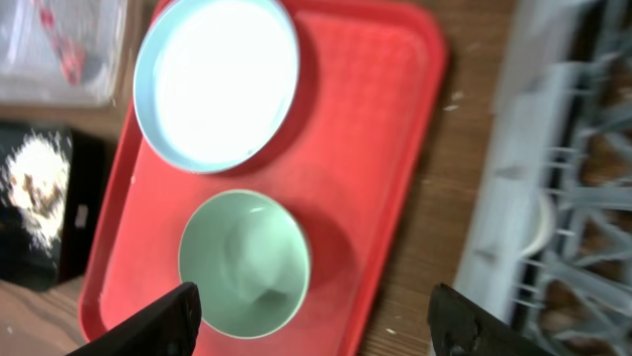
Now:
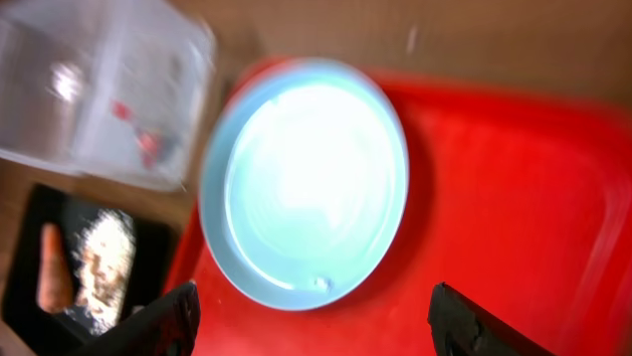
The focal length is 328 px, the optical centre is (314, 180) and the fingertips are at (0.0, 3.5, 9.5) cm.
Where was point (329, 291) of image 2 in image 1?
[248, 155]
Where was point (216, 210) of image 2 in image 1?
[149, 112]
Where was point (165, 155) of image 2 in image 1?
[91, 73]
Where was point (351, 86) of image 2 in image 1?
out of view
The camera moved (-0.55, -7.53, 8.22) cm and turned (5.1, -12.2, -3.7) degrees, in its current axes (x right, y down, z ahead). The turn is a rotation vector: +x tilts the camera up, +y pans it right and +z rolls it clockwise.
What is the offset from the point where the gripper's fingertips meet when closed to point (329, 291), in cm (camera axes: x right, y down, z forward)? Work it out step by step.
Same point in image 1: (248, 155)
Lens distortion: small
Corrected for the turn = (248, 155) rotated by (-5.1, 12.2, 3.7) degrees = (320, 183)
Shift in y = 183 - 291 = -108 px
Pixels from centre = 183 - 180 = 3 px
Depth = (focal length * move down - pixels from centre * move ahead) / shift = (328 * (-7.53) - 3 * 8.22) / (-108) = (-2469.84 - 24.66) / (-108) = -2494.5 / (-108) = 23.1 cm
Right of the camera = (x - centre x) * depth / focal length = (329 - 314) * 23.1 / 328 = 1.1 cm
Down from the camera = (y - centre y) * depth / focal length = (291 - 180) * 23.1 / 328 = 7.8 cm
From the fingertips = (right, down, depth) - fingertips = (1.1, 7.8, 23.1) - (0.0, 3.5, 9.5) = (1.1, 4.3, 13.6) cm
Would the fingertips close on that exact spot? no
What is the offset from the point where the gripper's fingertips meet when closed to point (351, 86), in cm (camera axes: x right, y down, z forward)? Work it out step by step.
Same point in image 1: out of view, so can't triangulate
Depth by eye ~ 23.3 cm
Right of the camera = (x - centre x) * depth / focal length = (351 - 314) * 23.3 / 328 = 2.6 cm
Down from the camera = (y - centre y) * depth / focal length = (86 - 180) * 23.3 / 328 = -6.7 cm
From the fingertips = (right, down, depth) - fingertips = (2.6, -6.7, 23.3) - (0.0, 3.5, 9.5) = (2.6, -10.2, 13.8) cm
Would the fingertips close on that exact spot? no
